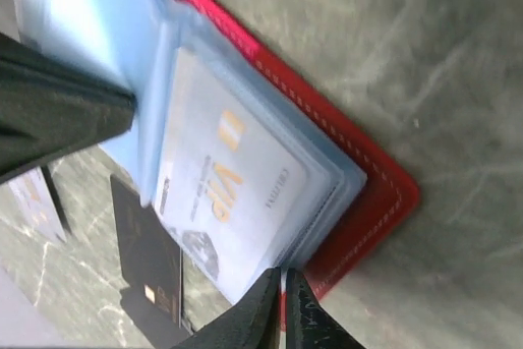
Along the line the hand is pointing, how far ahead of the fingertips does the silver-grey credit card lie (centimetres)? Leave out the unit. 13.8
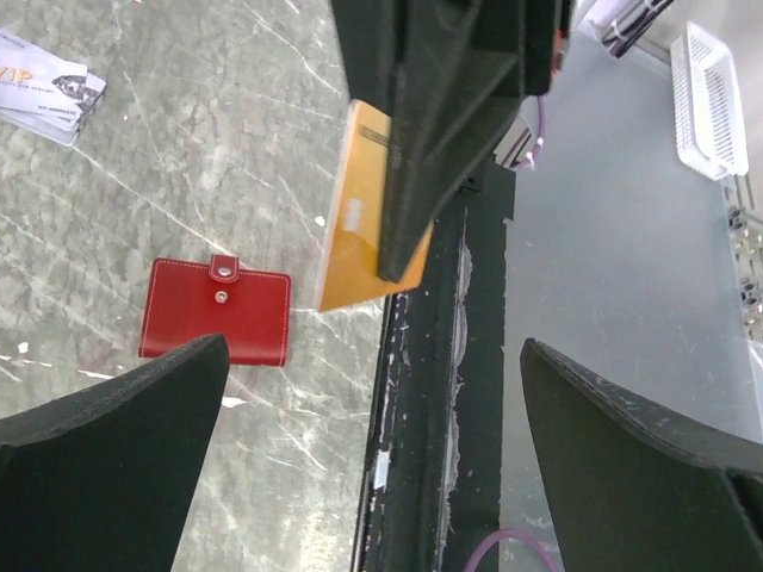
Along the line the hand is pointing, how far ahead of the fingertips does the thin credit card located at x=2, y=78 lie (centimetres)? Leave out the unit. 28.8
